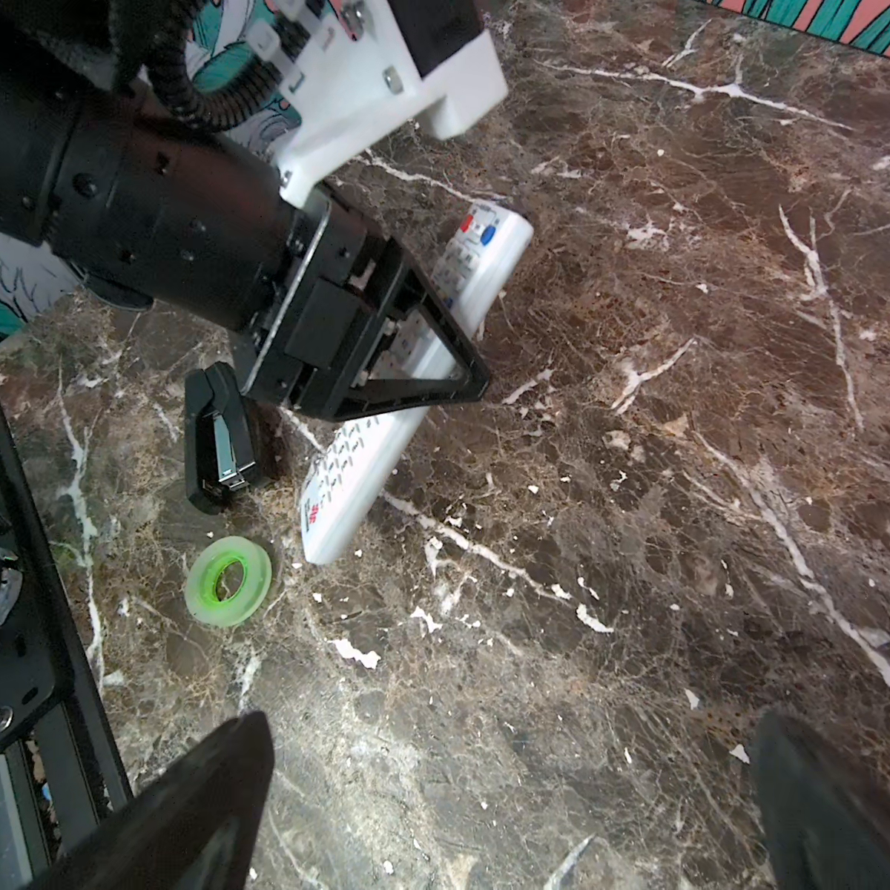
I need to line up with the remote control @ 347,477. How far sideways? No need to be exact.

Left 75 millimetres

Where does the green tape roll @ 224,613 sit laterally compared with the fingertips? No need to be exact.

Left 168 millimetres

